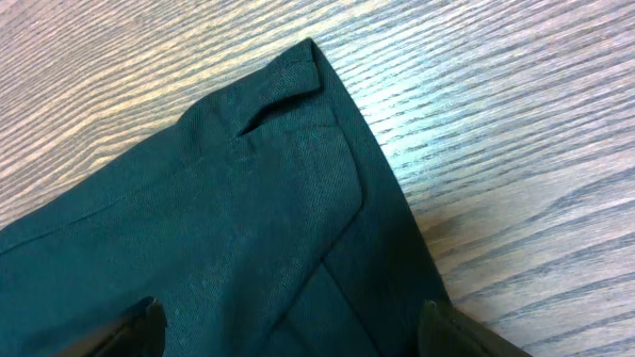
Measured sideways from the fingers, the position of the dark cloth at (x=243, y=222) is 0.021 m left.
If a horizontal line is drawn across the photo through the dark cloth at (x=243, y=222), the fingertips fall below it.
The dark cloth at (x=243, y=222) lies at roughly 0.149 m from the camera.
